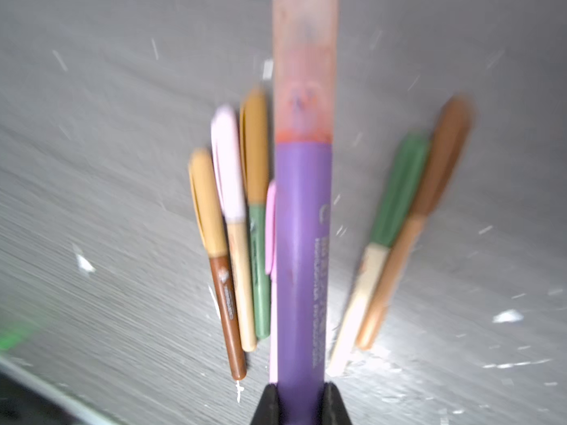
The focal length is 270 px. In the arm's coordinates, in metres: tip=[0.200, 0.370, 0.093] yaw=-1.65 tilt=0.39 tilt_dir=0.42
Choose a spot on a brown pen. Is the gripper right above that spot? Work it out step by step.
Brown pen: at (455, 121)
Spot straight below the gripper: (307, 396)
Offset right in the picture ≈ 0.062 m
Offset up in the picture ≈ 0.103 m
Picture right, in the arm's axes = (cos(yaw), sin(yaw)) = (cos(-1.65), sin(-1.65)) = (-0.079, -0.997)
Picture up, in the arm's axes = (-sin(yaw), cos(yaw)) = (0.997, -0.079)
Move = offset right * picture right + offset up * picture up = 0.062 * (-0.079, -0.997) + 0.103 * (0.997, -0.079) = (0.098, -0.070) m
New position = tip + move = (0.200, 0.370) + (0.098, -0.070) = (0.298, 0.300) m
Distance to move = sqrt(0.098^2 + (-0.070)^2) = 0.120 m
Lined up (within 0.02 m)? 0.120 >= 0.02, so no
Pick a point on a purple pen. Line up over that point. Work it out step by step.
Purple pen: at (305, 17)
Spot straight below the gripper: (307, 396)
Offset right in the picture ≈ 0.002 m
Offset up in the picture ≈ 0.102 m
Picture right, in the arm's axes = (cos(yaw), sin(yaw)) = (cos(-1.65), sin(-1.65)) = (-0.079, -0.997)
Picture up, in the arm's axes = (-sin(yaw), cos(yaw)) = (0.997, -0.079)
Move = offset right * picture right + offset up * picture up = 0.002 * (-0.079, -0.997) + 0.102 * (0.997, -0.079) = (0.102, -0.010) m
New position = tip + move = (0.200, 0.370) + (0.102, -0.010) = (0.302, 0.360) m
Distance to move = sqrt(0.102^2 + (-0.010)^2) = 0.102 m
Lined up before the move (within 0.02 m)? 0.102 >= 0.02, so no
